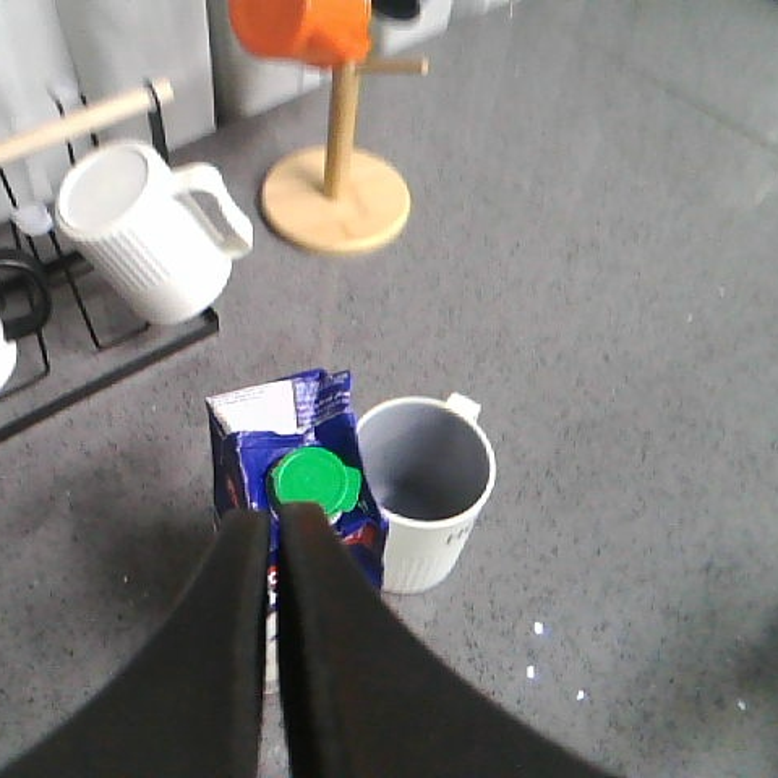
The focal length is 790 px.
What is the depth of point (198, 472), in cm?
54.7
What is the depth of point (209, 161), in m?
0.763
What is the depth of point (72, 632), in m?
0.476
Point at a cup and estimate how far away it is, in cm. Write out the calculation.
Pixel: (428, 457)
Edges: (418, 398), (447, 574)
Size in the image = √((447 - 418)² + (574 - 398)²) = 178 px
Actual size ≈ 10.9 cm
Distance from the camera = focal length × actual size / size in the image = 790 × 10.9 / 178 = 48.4 cm
